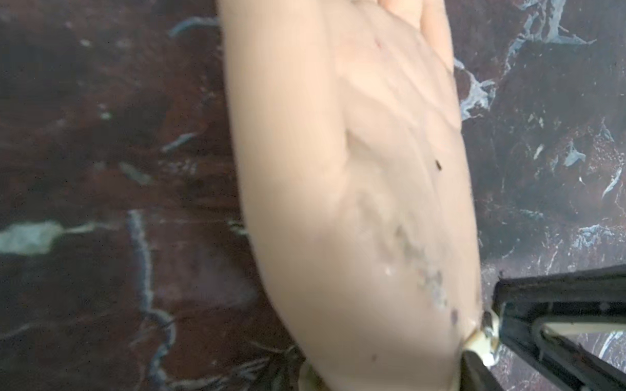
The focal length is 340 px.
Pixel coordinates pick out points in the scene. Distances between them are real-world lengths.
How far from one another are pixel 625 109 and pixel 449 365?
0.240m

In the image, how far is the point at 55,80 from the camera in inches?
3.11

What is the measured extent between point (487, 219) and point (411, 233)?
0.096m

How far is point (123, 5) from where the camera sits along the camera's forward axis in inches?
3.21

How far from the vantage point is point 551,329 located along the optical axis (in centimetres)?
10.4

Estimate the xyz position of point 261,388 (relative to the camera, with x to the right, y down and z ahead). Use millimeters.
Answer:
(-11, 41, 84)

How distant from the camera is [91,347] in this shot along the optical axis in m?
0.089

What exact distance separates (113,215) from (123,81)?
0.028 metres

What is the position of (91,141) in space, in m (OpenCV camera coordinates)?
(-0.047, -0.011, 0.083)

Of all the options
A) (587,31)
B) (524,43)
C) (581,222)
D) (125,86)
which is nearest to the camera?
(125,86)

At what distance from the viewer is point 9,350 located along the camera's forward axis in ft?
0.271

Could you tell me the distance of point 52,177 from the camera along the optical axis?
81mm

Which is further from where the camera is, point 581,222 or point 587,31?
point 581,222

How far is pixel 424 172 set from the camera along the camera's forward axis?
0.260 ft

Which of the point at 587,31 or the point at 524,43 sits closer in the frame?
the point at 524,43

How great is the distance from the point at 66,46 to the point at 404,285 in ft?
0.275

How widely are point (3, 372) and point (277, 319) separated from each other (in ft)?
0.188

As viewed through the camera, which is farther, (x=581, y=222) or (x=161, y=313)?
(x=581, y=222)

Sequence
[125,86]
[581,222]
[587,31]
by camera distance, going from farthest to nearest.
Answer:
[581,222], [587,31], [125,86]

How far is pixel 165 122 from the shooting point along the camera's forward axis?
3.47 inches

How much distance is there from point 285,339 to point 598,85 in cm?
22.1

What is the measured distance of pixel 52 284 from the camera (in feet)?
0.275

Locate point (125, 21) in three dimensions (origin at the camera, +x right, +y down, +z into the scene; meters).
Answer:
(-0.041, -0.037, 0.082)
